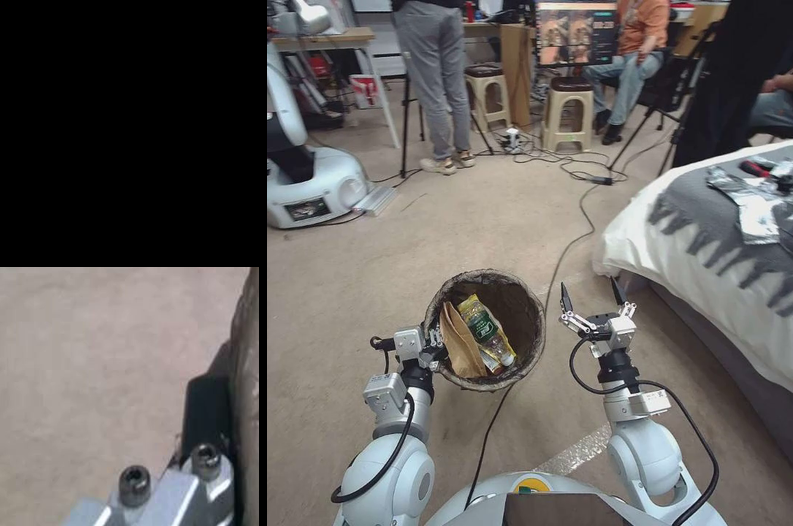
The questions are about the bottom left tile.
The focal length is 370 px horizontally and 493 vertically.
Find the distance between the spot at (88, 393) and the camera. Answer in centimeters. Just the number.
65.4
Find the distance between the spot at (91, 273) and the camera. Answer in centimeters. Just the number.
86.8
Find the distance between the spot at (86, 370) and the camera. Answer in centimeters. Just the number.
68.6
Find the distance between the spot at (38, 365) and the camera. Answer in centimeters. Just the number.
70.0
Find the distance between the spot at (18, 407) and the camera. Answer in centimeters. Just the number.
64.5
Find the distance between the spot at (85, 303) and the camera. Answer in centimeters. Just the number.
80.1
